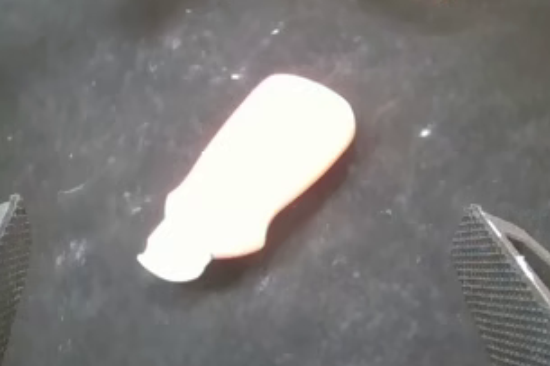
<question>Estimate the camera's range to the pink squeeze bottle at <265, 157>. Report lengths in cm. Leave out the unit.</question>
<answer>27.2</answer>
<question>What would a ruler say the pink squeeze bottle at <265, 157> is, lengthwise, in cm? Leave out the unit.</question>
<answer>12.0</answer>
